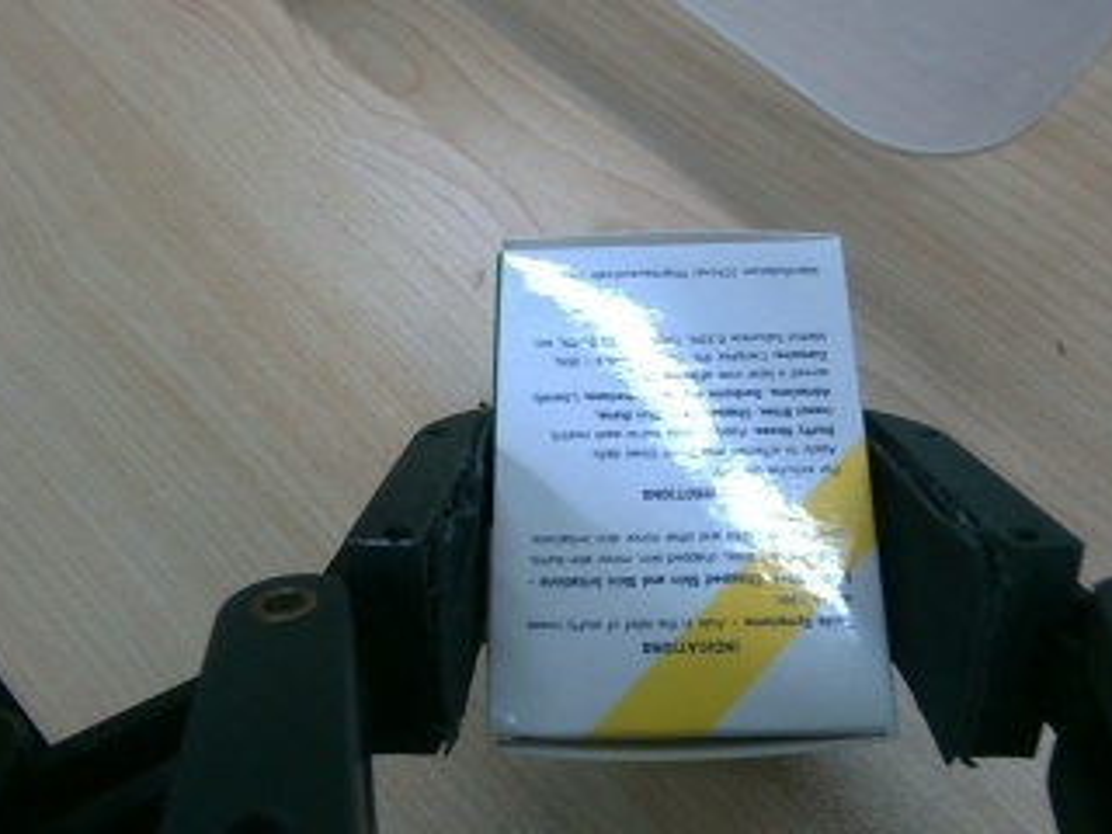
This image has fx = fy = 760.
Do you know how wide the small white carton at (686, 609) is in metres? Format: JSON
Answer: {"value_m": 0.042}
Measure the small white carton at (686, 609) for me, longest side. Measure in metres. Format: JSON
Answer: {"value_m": 0.059}
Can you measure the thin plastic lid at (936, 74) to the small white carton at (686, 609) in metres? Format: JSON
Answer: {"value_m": 0.133}
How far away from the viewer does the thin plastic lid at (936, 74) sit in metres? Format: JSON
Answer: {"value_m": 0.156}
